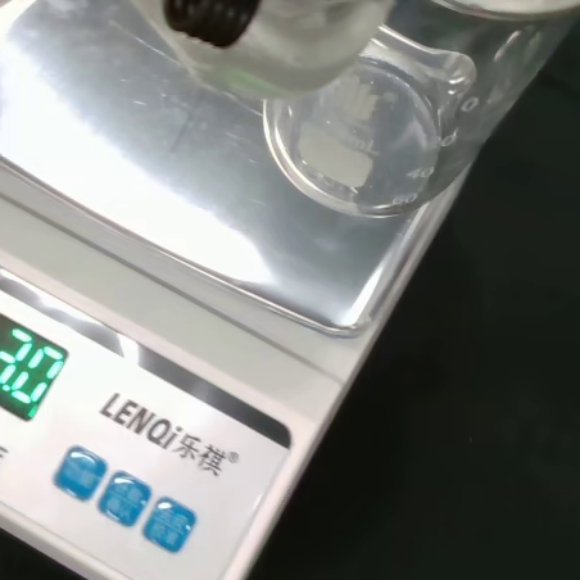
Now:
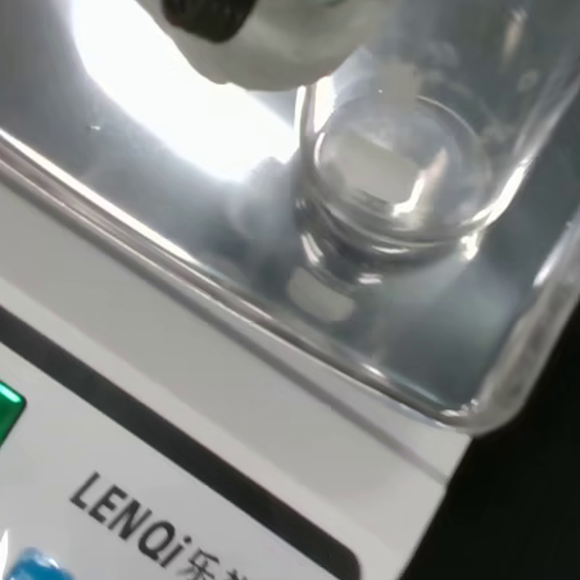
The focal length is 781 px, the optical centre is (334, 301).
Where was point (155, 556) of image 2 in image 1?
[158, 441]
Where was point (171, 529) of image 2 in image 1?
[168, 423]
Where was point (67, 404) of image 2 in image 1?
[94, 352]
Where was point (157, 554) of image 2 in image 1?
[159, 441]
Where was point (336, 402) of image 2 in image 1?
[269, 339]
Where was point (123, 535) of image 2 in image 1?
[137, 431]
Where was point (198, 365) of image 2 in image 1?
[177, 321]
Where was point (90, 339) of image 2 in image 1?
[106, 310]
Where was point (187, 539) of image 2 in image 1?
[179, 429]
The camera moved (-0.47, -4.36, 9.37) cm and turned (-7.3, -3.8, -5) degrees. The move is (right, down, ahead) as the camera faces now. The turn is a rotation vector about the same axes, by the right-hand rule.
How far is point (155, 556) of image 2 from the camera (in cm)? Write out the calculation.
Match in image 1: (158, 441)
Lens distortion: small
Without the rotation = (158, 441) rotated by (7.3, 3.8, 5) degrees = (207, 326)
Disparity in y = 326 − 556 = -230 px
Pixels from centre = 326 − 301 = 25 px
Depth = (focal length × move down − pixels from centre × move ahead) ÷ disparity = (781 × (-4.36) − 25 × 9.37) ÷ (-230) = (-3405.16 − 234.25) ÷ (-230) = -3639.41 ÷ (-230) = 15.8 cm
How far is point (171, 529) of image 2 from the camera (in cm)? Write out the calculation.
Match in image 1: (168, 423)
Lens distortion: small
Without the rotation = (168, 423) rotated by (7.3, 3.8, 5) degrees = (217, 309)
Disparity in y = 309 − 529 = -220 px
Pixels from centre = 309 − 301 = 8 px
Depth = (focal length × move down − pixels from centre × move ahead) ÷ disparity = (781 × (-4.36) − 8 × 9.37) ÷ (-220) = (-3405.16 − 74.96) ÷ (-220) = -3480.12 ÷ (-220) = 15.8 cm
